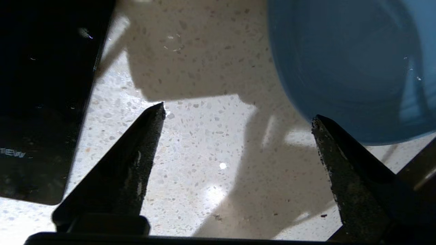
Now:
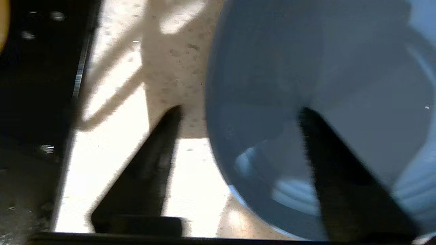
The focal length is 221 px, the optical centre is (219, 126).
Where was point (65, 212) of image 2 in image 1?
[98, 111]
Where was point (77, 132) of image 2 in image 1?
[120, 18]
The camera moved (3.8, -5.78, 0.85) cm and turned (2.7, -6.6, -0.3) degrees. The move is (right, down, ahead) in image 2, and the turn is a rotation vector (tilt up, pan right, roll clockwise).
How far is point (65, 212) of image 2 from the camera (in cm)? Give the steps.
In image 1: (98, 111)
Lens distortion: small
Without the rotation = (98, 111) rotated by (-2.7, 6.6, 0.3) degrees = (130, 121)
Parallax in y = 121 - 212 = -91 px
Pixels from centre = 121 - 126 = -5 px
Depth = (focal length * move down - pixels from centre * move ahead) / parallax = (221 * (-5.78) - (-5) * 0.85) / (-91) = (-1277.38 - (-4.25)) / (-91) = -1273.13 / (-91) = 14.0 cm
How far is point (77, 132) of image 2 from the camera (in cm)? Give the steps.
In image 1: (120, 18)
Lens distortion: small
Without the rotation = (120, 18) rotated by (-2.7, 6.6, 0.3) degrees = (151, 34)
Parallax in y = 34 - 132 = -98 px
Pixels from centre = 34 - 126 = -92 px
Depth = (focal length * move down - pixels from centre * move ahead) / parallax = (221 * (-5.78) - (-92) * 0.85) / (-98) = (-1277.38 - (-78.2)) / (-98) = -1199.18 / (-98) = 12.2 cm
